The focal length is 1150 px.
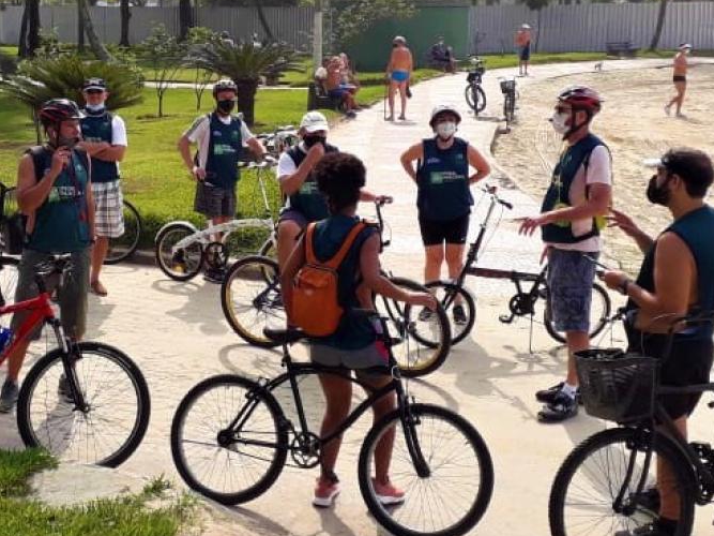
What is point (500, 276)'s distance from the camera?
8.27 metres

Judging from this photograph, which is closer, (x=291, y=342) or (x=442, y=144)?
(x=291, y=342)

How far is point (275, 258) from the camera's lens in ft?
28.0

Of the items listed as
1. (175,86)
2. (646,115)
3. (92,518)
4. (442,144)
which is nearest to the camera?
(92,518)

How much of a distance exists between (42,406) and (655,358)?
120 inches

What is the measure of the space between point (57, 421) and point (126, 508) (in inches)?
47.0

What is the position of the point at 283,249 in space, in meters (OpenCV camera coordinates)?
(-0.49, -0.12, 7.63)

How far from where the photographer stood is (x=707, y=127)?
24015 millimetres

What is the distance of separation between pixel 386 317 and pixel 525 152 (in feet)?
40.7

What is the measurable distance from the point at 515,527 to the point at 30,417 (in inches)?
98.4

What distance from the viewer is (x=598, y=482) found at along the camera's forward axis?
499 centimetres

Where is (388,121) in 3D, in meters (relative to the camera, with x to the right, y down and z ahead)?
(0.60, -2.87, 22.75)

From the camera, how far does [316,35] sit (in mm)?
26267

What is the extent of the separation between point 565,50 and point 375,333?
4682cm

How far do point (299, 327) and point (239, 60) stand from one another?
1538cm

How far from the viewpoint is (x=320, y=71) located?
2313cm

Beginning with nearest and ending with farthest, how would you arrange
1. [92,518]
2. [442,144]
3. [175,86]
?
[92,518] < [442,144] < [175,86]

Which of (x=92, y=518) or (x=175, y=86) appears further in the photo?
(x=175, y=86)

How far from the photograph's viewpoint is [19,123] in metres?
22.3

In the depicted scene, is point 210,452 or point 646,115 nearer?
point 210,452

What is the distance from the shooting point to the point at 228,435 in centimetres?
550

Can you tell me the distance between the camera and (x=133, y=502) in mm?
5055

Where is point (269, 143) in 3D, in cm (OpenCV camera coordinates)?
(-87, -124, 1140)
